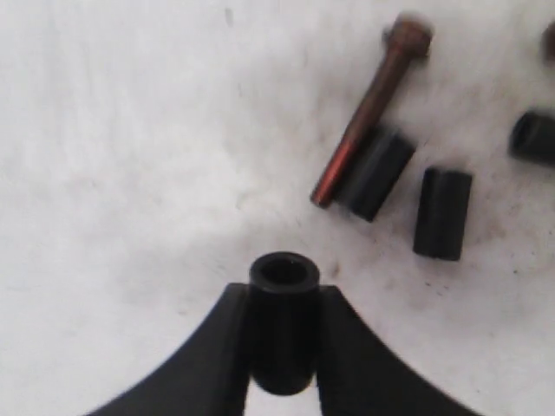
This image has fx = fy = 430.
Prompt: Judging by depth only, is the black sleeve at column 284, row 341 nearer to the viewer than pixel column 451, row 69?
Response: Yes

